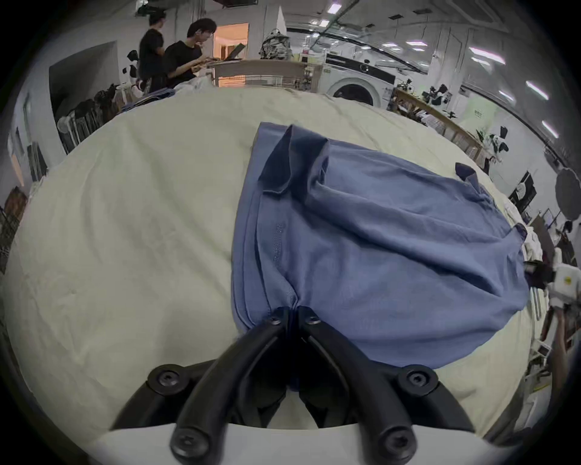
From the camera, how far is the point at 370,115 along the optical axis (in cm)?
43.9

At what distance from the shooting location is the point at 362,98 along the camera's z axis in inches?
40.71

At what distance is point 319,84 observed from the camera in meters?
0.960

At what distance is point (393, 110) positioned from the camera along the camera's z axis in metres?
1.101

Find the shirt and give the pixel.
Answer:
[377,251]

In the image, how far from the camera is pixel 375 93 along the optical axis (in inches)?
37.84

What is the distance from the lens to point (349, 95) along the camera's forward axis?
1.033 m
